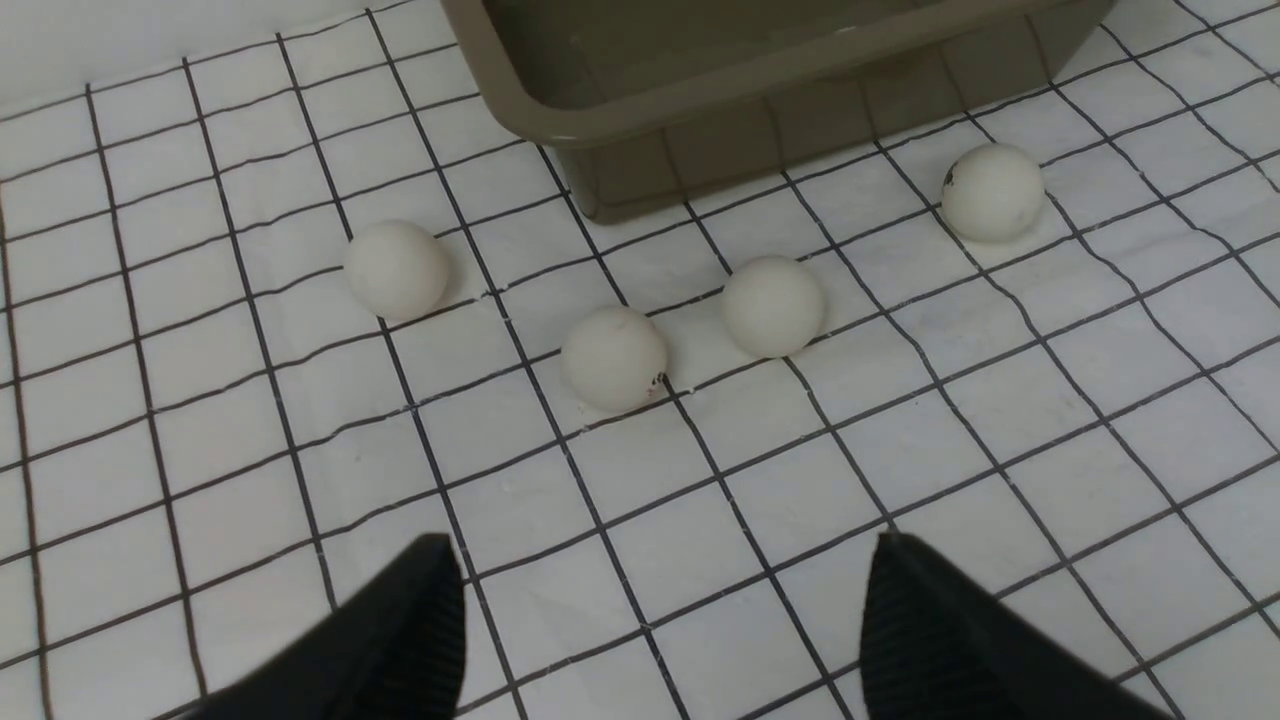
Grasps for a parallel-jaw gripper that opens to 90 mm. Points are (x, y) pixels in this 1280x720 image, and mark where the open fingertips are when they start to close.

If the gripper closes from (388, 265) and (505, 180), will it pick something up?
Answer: No

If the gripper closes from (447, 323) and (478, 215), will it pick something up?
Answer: No

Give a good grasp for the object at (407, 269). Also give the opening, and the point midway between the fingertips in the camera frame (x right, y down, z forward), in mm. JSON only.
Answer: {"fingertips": [[330, 300], [476, 272]], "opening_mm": 61, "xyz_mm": [-101, -36, 379]}

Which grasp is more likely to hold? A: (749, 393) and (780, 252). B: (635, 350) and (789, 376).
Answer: A

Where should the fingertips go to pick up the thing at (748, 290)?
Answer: [[694, 308], [845, 331]]

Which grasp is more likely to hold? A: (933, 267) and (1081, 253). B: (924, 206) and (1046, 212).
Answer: B

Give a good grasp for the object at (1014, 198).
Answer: [[913, 207], [1057, 214]]

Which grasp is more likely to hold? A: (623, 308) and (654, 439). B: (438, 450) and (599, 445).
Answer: A

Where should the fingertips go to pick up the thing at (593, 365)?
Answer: [[539, 382], [692, 366]]

